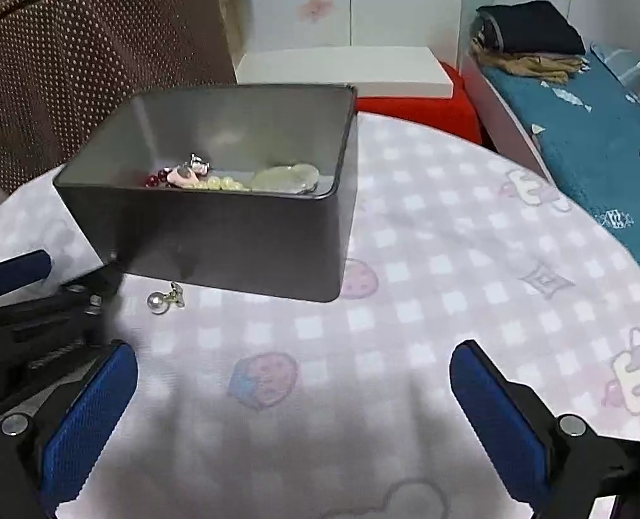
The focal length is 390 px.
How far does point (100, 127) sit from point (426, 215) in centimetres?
19.8

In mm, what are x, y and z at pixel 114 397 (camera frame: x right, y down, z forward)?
(-55, 39, 91)

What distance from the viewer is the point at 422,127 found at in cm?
28.0

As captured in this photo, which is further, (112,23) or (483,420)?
(112,23)

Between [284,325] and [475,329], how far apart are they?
9.2 cm

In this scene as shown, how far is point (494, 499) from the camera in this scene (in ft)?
0.409

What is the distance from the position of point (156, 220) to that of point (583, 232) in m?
0.245

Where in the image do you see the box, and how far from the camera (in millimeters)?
(230, 234), 162 millimeters

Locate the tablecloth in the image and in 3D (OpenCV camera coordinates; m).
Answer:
(452, 266), at (0.070, 0.004, 0.199)

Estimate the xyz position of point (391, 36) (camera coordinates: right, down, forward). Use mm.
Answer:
(249, -732, 1130)

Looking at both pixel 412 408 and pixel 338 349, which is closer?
pixel 412 408

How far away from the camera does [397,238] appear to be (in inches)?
8.41

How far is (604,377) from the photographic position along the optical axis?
14.9 cm

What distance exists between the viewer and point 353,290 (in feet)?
0.638

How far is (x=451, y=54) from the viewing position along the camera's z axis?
45.68 inches

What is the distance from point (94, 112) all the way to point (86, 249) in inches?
16.64

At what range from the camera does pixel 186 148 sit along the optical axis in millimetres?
243

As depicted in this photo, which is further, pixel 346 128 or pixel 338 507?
pixel 346 128

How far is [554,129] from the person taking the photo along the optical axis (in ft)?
2.465
